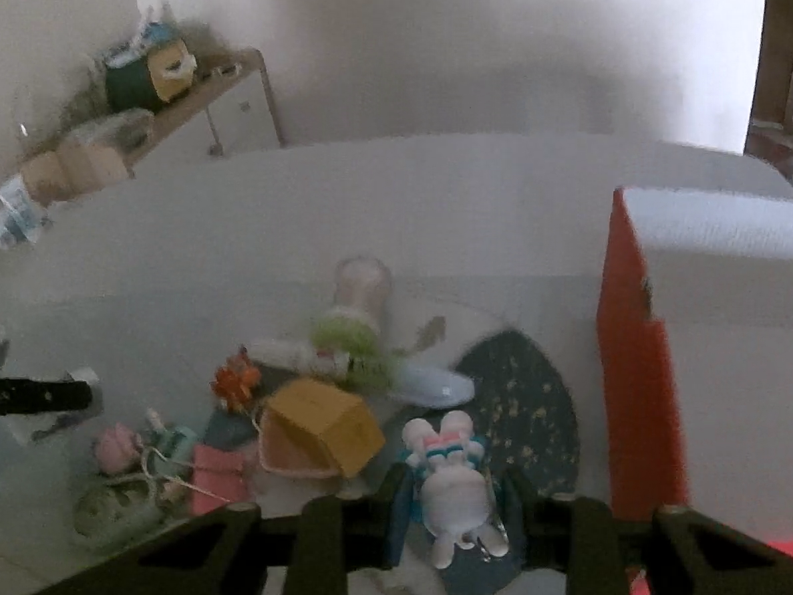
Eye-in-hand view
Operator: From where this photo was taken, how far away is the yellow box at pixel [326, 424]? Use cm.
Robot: 24.5cm
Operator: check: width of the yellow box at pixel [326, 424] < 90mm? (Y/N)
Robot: Y
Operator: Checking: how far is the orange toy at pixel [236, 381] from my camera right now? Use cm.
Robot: 32.7cm
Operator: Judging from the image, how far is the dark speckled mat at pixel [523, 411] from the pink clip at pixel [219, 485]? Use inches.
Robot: 7.5in
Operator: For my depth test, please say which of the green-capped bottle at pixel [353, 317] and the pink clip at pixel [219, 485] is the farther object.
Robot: The green-capped bottle
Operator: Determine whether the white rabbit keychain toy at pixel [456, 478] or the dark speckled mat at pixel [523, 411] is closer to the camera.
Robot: The white rabbit keychain toy
